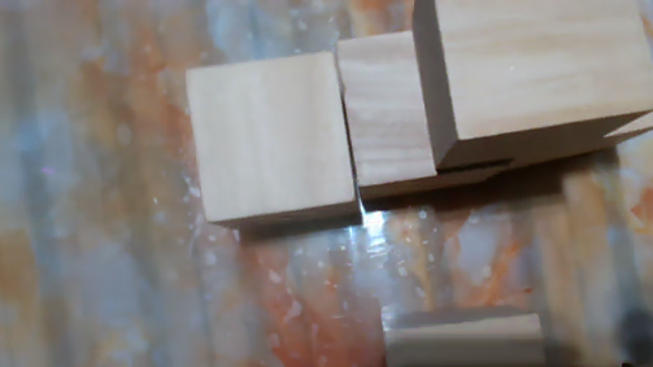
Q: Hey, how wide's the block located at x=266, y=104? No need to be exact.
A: approximately 6 cm
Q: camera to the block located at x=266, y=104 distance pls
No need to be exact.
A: approximately 23 cm
